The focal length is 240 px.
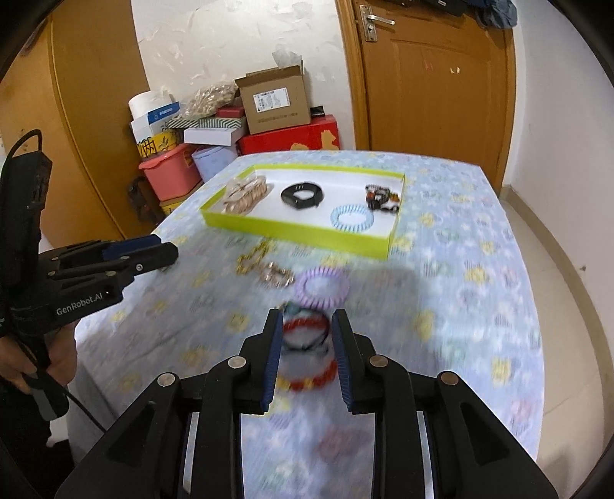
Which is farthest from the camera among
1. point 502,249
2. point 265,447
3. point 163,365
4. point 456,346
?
point 502,249

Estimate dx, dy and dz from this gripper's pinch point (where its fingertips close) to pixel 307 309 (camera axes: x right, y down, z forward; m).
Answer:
(0.000, 0.010, 0.083)

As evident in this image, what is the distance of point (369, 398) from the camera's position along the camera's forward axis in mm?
63

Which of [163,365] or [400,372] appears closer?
[400,372]

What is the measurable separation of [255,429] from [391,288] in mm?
174

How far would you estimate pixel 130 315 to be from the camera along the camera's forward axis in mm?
242

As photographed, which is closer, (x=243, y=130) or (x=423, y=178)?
(x=423, y=178)

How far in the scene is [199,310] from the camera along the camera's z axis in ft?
0.768

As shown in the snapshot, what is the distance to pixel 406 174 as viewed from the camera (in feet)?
1.222

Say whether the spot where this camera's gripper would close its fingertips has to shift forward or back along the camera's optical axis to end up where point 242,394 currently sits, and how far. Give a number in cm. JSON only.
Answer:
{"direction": "back", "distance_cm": 6.5}

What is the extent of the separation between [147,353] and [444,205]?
16.79 inches

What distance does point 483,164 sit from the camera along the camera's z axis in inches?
37.26

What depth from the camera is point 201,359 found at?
0.192 m

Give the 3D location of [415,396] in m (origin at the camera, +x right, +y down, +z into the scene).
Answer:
(0.036, 0.046, 0.063)

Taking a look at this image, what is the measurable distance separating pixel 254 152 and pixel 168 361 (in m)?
0.866

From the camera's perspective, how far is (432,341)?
6.73 inches

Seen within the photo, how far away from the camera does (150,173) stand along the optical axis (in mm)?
787

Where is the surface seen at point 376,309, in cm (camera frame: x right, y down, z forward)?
(6.4, 4.7, 20.4)

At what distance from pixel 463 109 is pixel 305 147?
0.796 metres

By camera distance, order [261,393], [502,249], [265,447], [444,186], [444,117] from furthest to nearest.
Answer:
[444,117], [444,186], [502,249], [265,447], [261,393]

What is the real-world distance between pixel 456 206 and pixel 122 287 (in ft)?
1.273

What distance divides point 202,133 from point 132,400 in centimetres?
86.9

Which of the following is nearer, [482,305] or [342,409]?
[342,409]

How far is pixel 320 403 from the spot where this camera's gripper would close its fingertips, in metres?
0.077

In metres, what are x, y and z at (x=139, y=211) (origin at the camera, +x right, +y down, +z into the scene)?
(-0.709, -0.197, 0.806)

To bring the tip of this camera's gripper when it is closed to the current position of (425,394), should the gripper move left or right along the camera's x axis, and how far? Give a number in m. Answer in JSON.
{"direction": "right", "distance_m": 0.039}

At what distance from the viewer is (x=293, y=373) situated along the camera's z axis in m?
0.174
